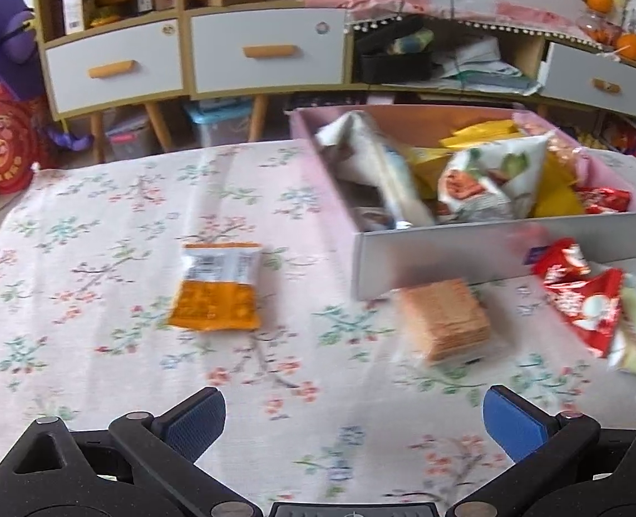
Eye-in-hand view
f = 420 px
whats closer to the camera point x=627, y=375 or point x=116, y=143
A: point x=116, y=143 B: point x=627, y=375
B

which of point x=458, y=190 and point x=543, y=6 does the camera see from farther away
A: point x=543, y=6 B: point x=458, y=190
A

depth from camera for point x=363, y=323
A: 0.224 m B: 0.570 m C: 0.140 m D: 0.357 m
A

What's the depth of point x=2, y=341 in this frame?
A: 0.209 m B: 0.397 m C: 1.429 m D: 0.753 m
A

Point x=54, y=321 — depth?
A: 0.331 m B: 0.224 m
B

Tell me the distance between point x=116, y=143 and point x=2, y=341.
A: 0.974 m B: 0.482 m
A

